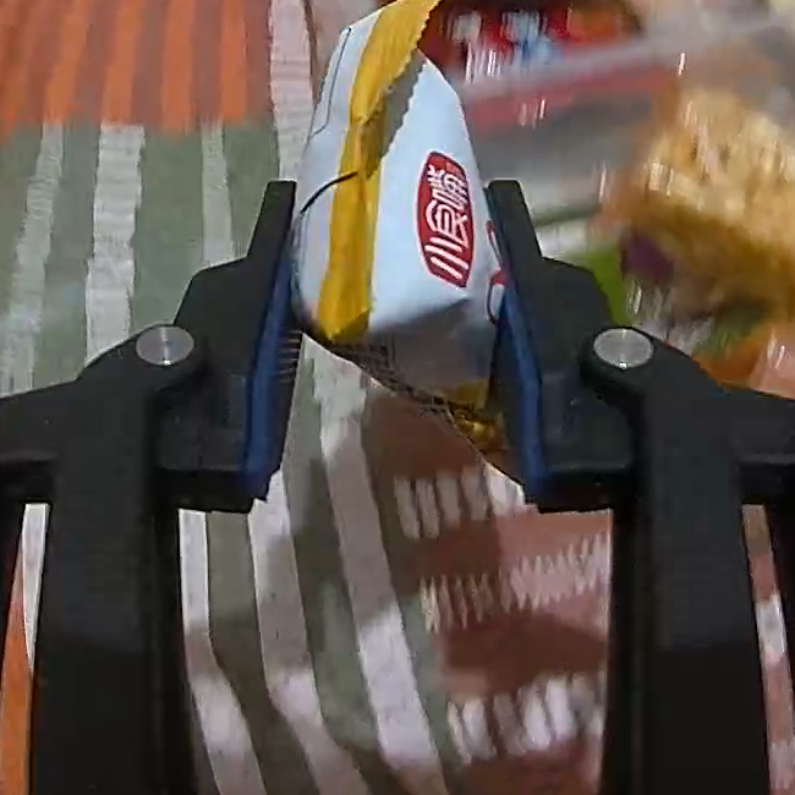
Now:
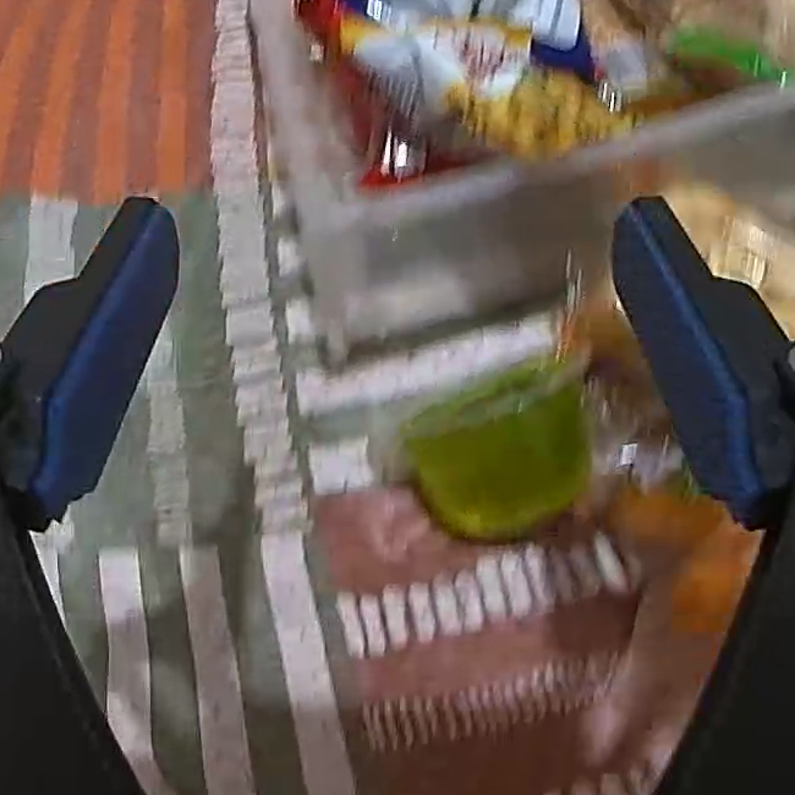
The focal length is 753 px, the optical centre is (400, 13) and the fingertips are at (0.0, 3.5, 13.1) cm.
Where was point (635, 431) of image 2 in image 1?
[663, 316]
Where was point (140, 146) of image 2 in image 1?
[204, 83]
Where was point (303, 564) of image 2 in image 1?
[361, 451]
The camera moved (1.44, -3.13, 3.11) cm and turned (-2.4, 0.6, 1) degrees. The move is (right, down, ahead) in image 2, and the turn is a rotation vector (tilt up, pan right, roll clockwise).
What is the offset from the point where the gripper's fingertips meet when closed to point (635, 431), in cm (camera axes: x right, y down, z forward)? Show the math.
Same point in image 1: (663, 316)
Lens distortion: too large to triangulate
Depth by eye ~ 16.9 cm
Right of the camera ~ 6.2 cm
Down from the camera ~ 11.0 cm
From the fingertips = (right, down, depth) - fingertips = (6.2, 11.0, 16.9) - (0.0, 3.5, 13.1) = (6.2, 7.5, 3.8) cm
Between the fingers? no
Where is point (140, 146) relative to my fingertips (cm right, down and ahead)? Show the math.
Same point in image 1: (204, 83)
Lens distortion: small
Corrected for the turn = (204, 83) rotated by (2.4, -0.6, -1) degrees = (197, 55)
Shift in y = 55 - 146 = -91 px
Pixels from centre = 55 - 13 = 42 px
Depth = (focal length * move down - pixels from centre * move ahead) / shift = (753 * (-3.13) - 42 * 3.11) / (-91) = (-2356.89 - 130.62) / (-91) = -2487.51 / (-91) = 27.3 cm
Right of the camera ~ -10.0 cm
Down from the camera ~ 5.1 cm
From the fingertips = (right, down, depth) - fingertips = (-10.0, 5.1, 27.3) - (0.0, 3.5, 13.1) = (-10.0, 1.6, 14.2) cm
Between the fingers? no
